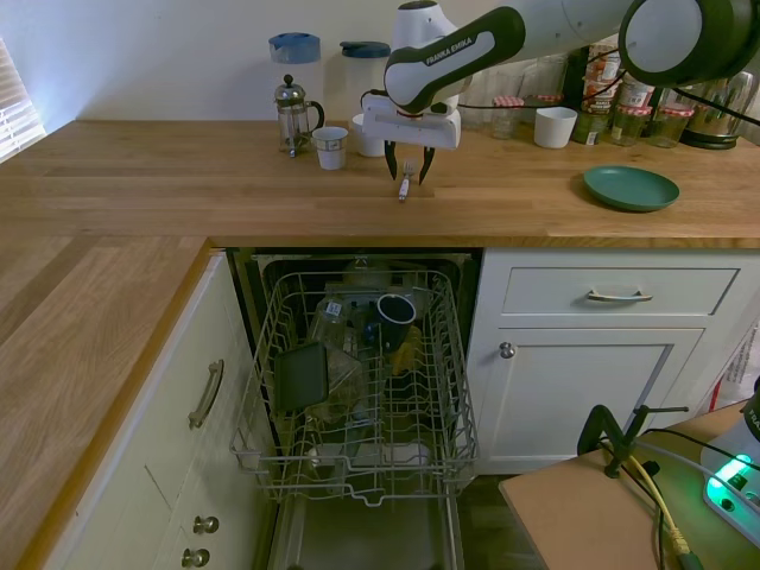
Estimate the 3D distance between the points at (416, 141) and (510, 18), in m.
0.374
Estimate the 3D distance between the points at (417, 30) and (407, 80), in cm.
12.8
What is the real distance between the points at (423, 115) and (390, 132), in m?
0.082
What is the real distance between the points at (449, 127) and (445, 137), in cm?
2.4
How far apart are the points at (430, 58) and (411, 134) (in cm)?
26.1
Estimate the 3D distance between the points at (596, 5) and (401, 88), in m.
0.290
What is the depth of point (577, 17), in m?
0.557
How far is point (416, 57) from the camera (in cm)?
69.8
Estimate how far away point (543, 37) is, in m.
0.594
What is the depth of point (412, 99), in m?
0.734
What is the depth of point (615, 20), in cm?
54.4
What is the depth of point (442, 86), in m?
0.695
